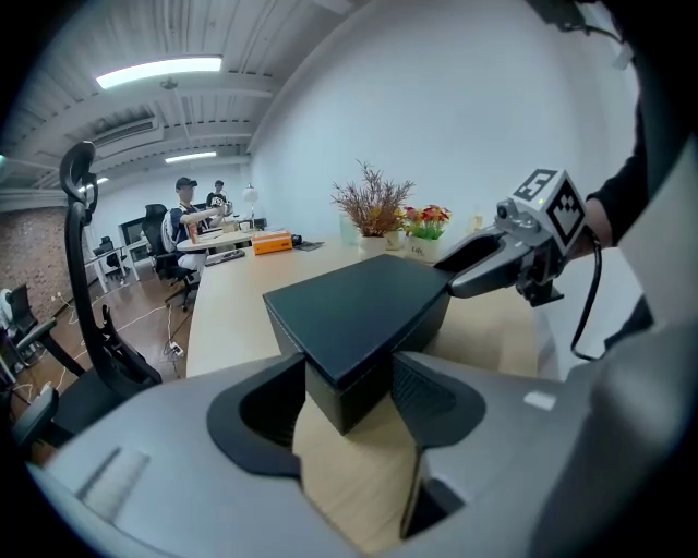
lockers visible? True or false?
False
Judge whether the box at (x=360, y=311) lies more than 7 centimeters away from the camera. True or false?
True
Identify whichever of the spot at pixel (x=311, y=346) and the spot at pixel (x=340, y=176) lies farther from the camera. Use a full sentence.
Of the spot at pixel (x=311, y=346) and the spot at pixel (x=340, y=176), the one with the larger depth is the spot at pixel (x=340, y=176).
